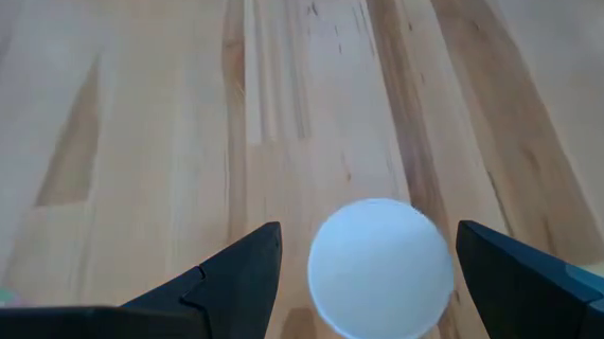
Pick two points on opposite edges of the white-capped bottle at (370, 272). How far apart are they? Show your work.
Actual size ≈ 4.5 cm
Opposite edges: (307, 272), (453, 272)
Apparent size = 453 - 307 = 146 px
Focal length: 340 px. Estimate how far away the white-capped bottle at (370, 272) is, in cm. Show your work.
Distance from the camera = focal length · actual size / apparent size = 340 · 4.5 / 146 = 10.5 cm
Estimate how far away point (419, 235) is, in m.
0.109
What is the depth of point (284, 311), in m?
0.163
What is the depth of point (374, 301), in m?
0.102
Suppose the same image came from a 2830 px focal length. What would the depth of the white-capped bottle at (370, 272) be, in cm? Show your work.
Distance from the camera = focal length · actual size / apparent size = 2830 · 4.5 / 146 = 87.2 cm
